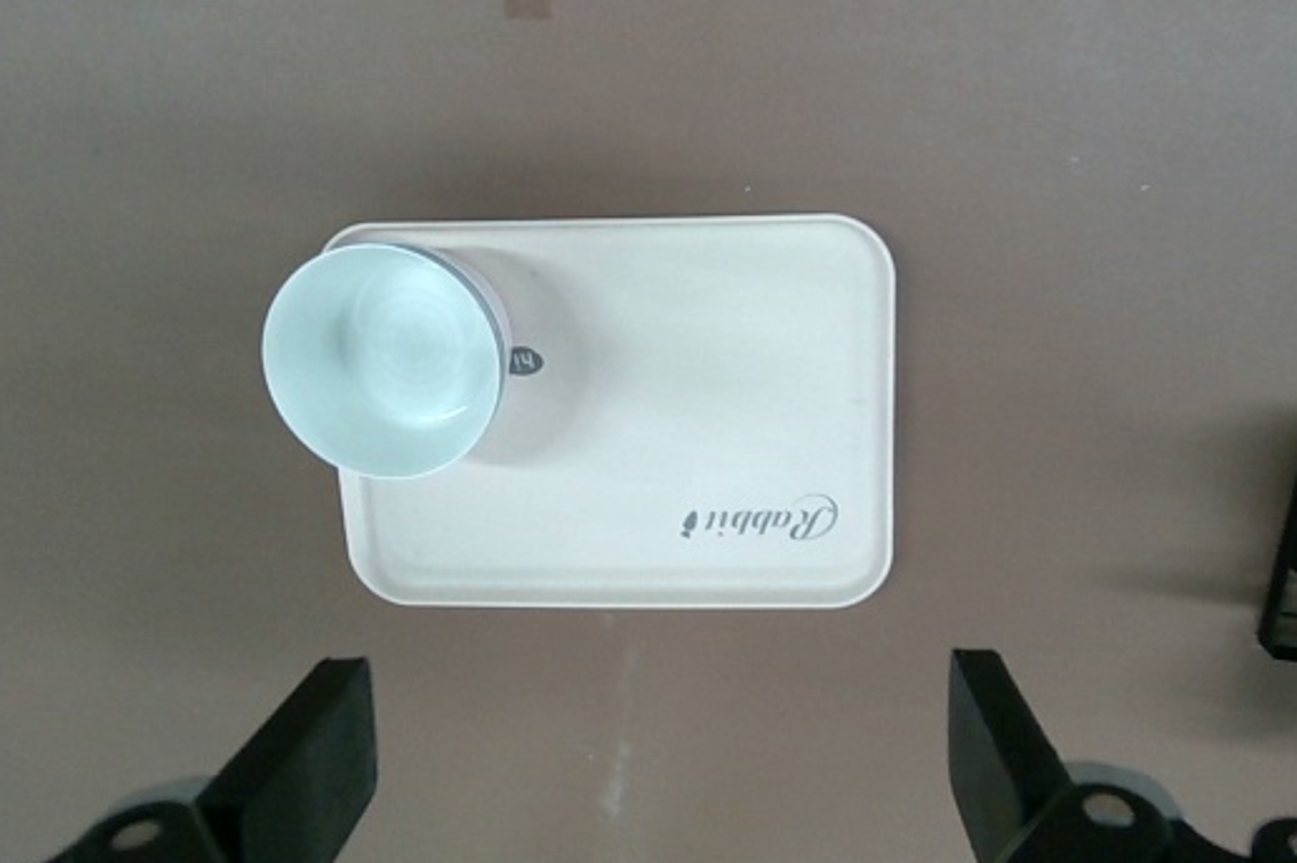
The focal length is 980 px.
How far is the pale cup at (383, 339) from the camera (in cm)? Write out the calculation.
Real span: about 11.8 cm
Edges: (383, 244), (383, 477)
Span in pixels = 477 - 244 = 233 px
Depth = focal length * real span / span in pixels = 980 * 11.8 / 233 = 49.6 cm
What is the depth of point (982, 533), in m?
0.535
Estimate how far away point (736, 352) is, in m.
0.518
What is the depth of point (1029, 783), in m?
0.114
